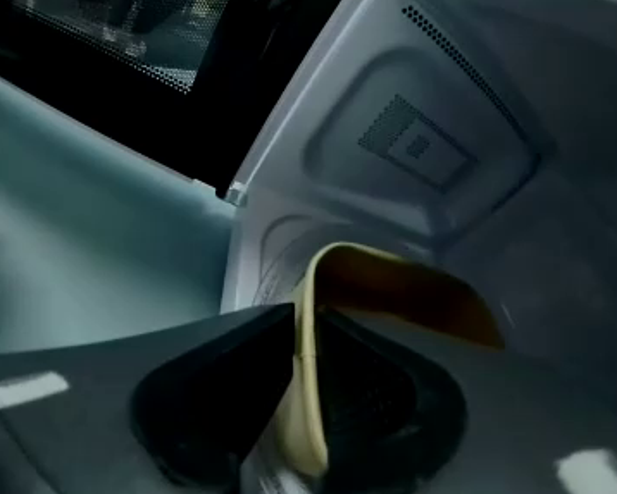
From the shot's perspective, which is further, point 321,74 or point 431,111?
point 431,111

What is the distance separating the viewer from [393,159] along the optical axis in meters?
0.22

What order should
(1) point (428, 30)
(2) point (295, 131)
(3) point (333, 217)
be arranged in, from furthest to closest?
(3) point (333, 217) → (2) point (295, 131) → (1) point (428, 30)

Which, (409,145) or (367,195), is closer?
(409,145)

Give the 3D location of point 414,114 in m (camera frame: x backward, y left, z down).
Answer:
(-0.181, -0.087, -0.103)

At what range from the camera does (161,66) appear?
154 millimetres

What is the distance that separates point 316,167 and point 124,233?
0.16m

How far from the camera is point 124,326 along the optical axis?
5.84 inches

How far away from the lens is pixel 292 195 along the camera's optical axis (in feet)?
0.73

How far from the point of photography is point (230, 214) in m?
0.24

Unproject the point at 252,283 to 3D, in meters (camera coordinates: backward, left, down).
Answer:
(-0.169, 0.036, 0.024)

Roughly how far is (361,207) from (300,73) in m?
0.14

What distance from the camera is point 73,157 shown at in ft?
0.55

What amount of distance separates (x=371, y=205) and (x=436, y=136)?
93 mm

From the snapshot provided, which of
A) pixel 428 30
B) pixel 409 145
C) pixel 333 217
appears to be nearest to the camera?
pixel 428 30

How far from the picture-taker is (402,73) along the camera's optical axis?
0.481 ft

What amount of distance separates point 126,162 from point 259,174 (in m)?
0.13

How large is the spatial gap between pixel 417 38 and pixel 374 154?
10.1 cm

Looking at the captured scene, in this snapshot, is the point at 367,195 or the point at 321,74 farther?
the point at 367,195

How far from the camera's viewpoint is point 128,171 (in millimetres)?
199

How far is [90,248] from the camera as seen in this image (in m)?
0.15

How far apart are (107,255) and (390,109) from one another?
0.23m

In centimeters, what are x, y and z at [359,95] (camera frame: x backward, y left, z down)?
(-15.9, -3.6, -10.5)
